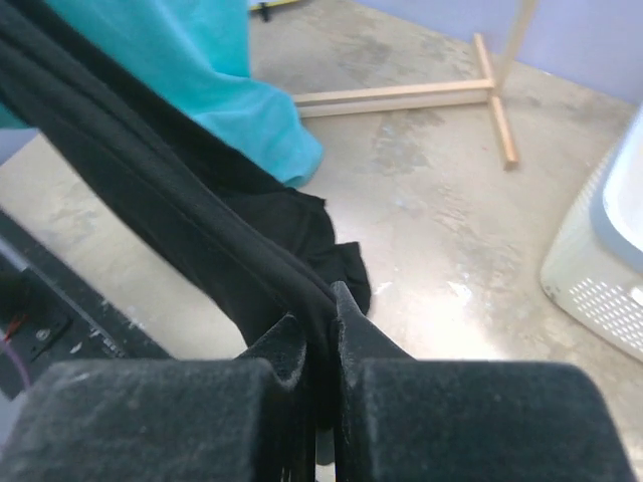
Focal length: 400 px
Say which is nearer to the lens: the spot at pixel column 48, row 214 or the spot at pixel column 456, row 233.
spot at pixel column 456, row 233
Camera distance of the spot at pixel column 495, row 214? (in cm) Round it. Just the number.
55
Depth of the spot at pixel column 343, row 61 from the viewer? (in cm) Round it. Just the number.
71
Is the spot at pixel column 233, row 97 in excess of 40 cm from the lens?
Yes.
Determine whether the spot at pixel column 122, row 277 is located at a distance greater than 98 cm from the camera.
No.
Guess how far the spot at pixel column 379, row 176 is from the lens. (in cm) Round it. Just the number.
60
